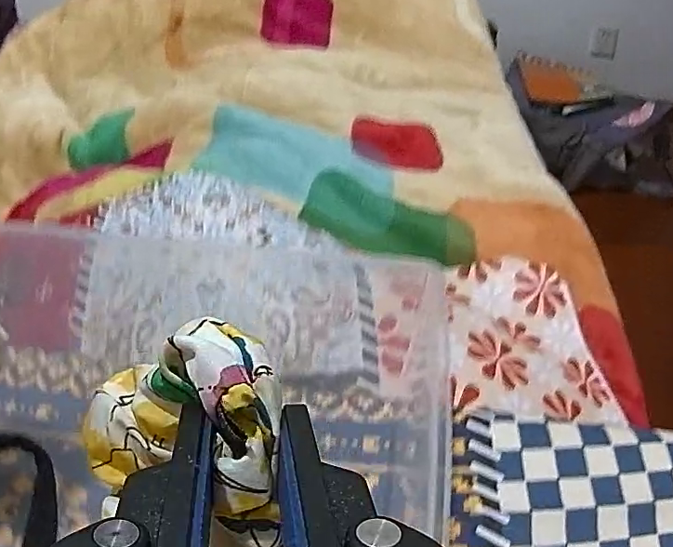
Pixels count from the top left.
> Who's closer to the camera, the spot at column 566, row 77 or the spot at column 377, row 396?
the spot at column 377, row 396
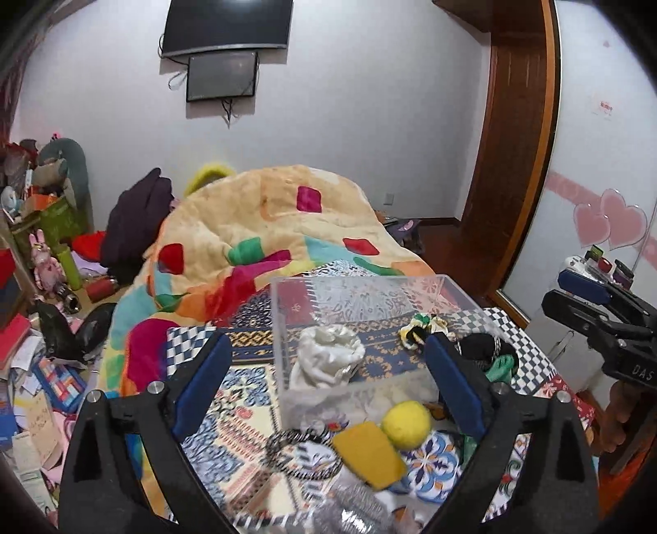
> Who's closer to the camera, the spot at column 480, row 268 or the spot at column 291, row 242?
the spot at column 291, row 242
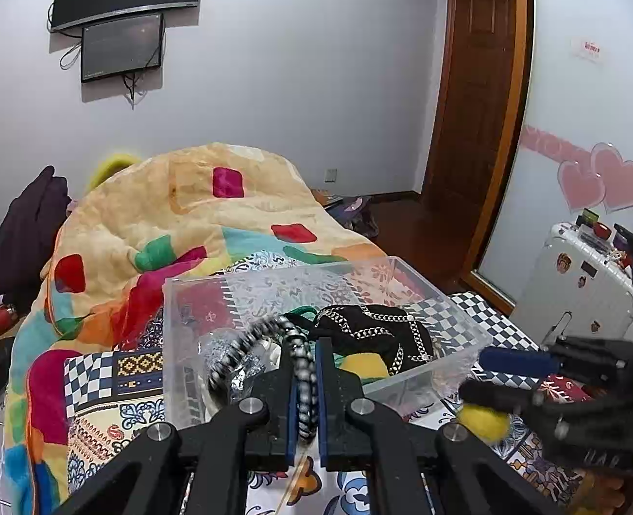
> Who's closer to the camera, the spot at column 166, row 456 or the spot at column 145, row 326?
the spot at column 166, row 456
